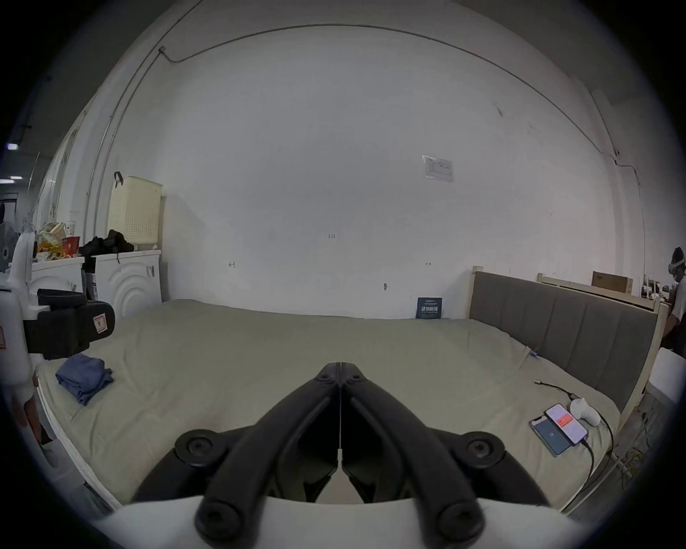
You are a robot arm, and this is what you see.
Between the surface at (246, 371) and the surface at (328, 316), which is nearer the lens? The surface at (246, 371)
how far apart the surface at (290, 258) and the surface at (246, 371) 76.4 cm
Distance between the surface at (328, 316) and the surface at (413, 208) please 82.5 cm
